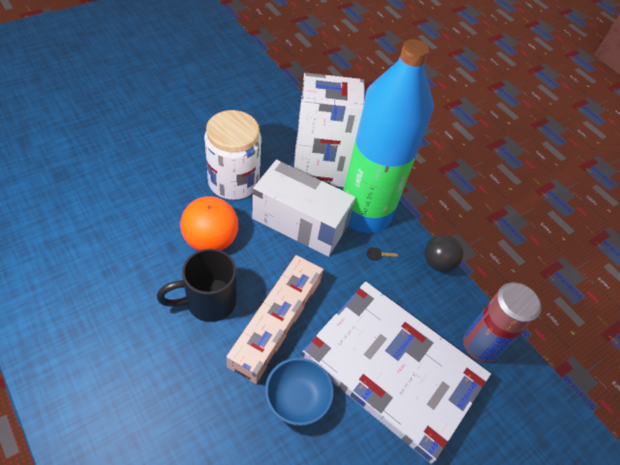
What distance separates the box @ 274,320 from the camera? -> 71 centimetres
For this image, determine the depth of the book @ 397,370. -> 70 centimetres
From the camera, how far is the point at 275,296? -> 73 centimetres
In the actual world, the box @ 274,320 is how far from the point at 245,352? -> 6 centimetres
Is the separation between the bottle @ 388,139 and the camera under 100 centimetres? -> Yep
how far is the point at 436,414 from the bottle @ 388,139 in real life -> 35 centimetres
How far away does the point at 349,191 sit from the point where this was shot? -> 81 centimetres
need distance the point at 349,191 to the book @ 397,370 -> 27 centimetres
